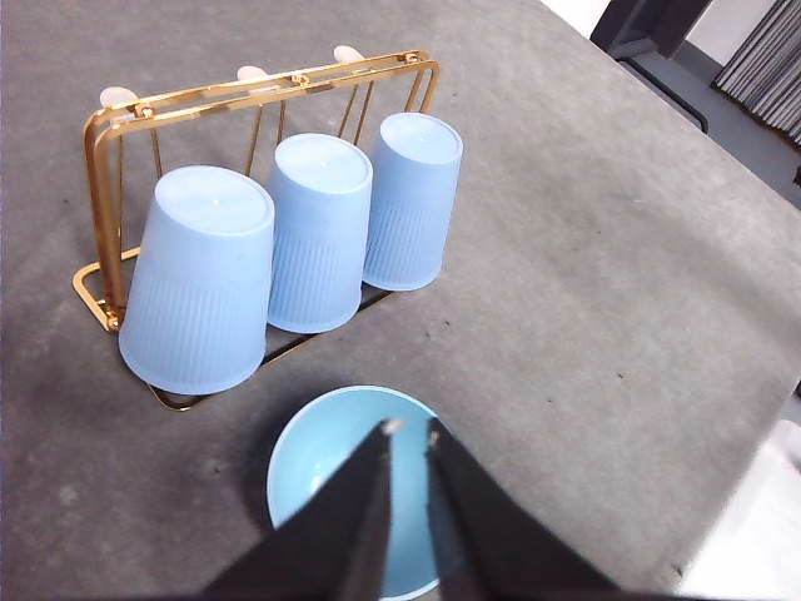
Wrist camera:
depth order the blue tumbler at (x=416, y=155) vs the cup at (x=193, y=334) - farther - The blue tumbler.
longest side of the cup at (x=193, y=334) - 0.13 m.
